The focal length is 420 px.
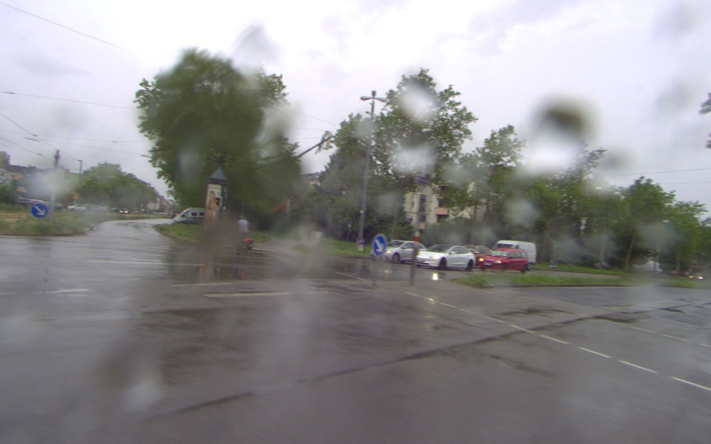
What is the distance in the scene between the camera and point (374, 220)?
5078 cm

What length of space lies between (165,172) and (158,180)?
109cm

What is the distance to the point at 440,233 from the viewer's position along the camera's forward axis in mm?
60394

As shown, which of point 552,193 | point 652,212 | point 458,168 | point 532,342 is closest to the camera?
point 532,342

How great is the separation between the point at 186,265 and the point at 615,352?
35.1ft

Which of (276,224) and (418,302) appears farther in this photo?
(276,224)

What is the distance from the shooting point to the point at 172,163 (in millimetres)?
41296

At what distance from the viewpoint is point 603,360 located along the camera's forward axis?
21.0 feet

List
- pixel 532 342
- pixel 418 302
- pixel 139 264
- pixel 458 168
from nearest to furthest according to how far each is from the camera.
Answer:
1. pixel 532 342
2. pixel 418 302
3. pixel 139 264
4. pixel 458 168

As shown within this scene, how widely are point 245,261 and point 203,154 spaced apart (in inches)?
786

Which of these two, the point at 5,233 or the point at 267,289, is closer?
the point at 267,289

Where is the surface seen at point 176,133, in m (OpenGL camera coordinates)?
(-14.52, 6.82, -33.95)

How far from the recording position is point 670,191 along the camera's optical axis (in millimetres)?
67201

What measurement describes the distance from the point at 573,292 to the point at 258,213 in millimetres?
55810

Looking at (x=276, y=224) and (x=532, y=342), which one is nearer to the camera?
(x=532, y=342)

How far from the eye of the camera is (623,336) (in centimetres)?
853

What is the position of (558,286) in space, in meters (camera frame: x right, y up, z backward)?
(9.37, -2.89, -19.07)

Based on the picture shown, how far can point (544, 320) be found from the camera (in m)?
9.29

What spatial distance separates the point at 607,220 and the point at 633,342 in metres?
45.4

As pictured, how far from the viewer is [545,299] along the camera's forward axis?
13.4 m

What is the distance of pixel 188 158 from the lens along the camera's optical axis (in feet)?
130

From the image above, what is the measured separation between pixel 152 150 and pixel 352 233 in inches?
1007

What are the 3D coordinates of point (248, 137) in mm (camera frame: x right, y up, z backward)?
(-9142, 6940, -35843)
